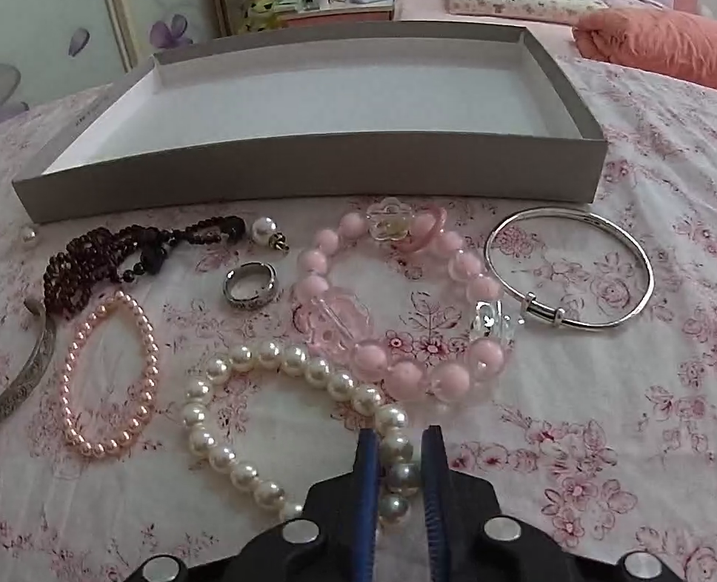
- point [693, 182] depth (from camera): 20.3 cm
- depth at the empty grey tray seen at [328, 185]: 20.1 cm
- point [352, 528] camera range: 7.8 cm
